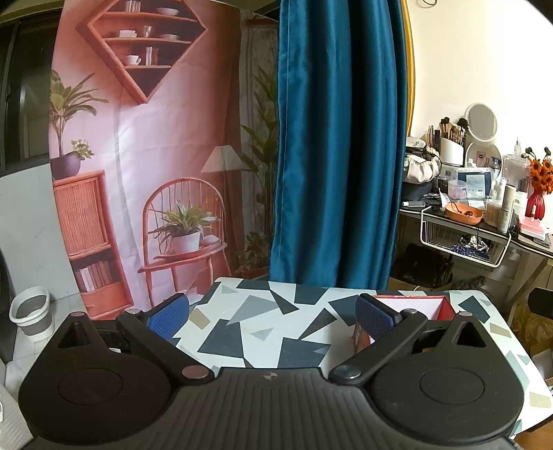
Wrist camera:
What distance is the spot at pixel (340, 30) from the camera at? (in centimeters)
The camera is 50.0 cm from the spot at pixel (340, 30).
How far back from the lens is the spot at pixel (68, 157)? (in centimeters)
Estimated at 65.9 cm.
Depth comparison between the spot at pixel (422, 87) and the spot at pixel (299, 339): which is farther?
The spot at pixel (422, 87), I'd say.
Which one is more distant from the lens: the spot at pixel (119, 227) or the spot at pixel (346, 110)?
The spot at pixel (119, 227) is more distant.
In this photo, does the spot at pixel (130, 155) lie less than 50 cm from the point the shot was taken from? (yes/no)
No
